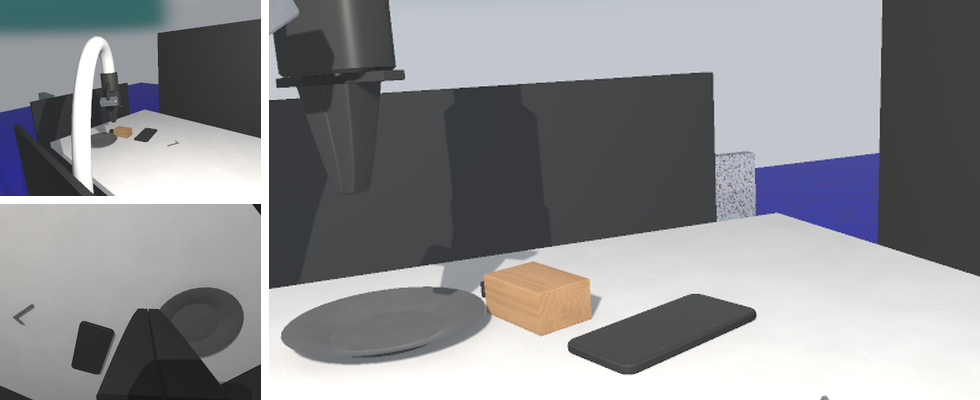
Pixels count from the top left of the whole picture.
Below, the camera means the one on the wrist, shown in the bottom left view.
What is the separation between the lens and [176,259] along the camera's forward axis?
0.774 feet

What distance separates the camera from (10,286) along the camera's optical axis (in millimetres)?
279

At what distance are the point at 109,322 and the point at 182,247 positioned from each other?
0.196 metres

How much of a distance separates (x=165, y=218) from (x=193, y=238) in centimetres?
5.2

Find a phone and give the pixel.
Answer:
(91, 347)

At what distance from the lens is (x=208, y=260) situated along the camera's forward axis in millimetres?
233

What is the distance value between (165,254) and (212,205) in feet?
0.286

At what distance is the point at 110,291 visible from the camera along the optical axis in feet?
0.887

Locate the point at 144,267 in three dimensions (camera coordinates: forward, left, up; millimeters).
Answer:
(245, -25, 59)

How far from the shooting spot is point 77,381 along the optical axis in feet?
1.336

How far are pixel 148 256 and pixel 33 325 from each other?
28.9cm

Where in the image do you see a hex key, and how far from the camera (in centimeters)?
(21,313), 30.1 centimeters

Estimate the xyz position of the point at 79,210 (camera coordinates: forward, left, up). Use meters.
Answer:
(0.212, 0.075, 0.136)

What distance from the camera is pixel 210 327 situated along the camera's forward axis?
28.8 cm

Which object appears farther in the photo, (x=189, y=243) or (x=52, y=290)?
(x=52, y=290)

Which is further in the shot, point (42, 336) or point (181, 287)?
point (42, 336)

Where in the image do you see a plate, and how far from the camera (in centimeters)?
[205,318], 28.0 centimeters

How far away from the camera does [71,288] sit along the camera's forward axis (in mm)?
273

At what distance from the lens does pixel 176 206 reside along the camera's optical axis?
203 mm

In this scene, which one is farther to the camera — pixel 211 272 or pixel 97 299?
pixel 97 299
